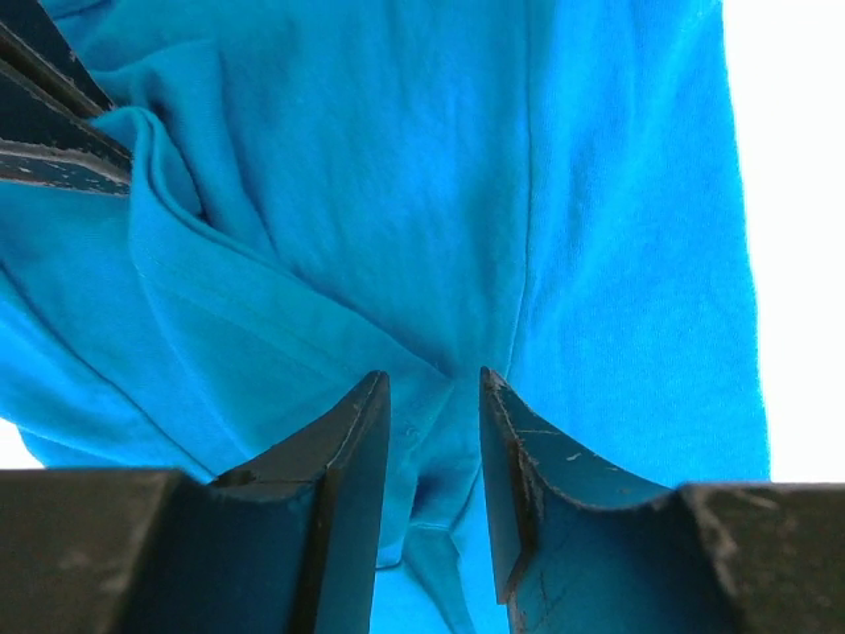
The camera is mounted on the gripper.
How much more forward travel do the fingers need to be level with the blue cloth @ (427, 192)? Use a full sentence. The fingertips would draw even with the blue cloth @ (427, 192) after a forward move of 3.1 centimeters.
